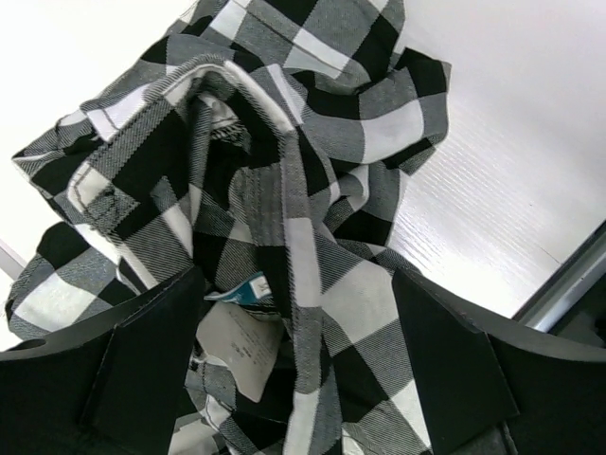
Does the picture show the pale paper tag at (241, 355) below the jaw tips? Yes
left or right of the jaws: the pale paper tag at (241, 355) Left
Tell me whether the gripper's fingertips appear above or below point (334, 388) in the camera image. Above
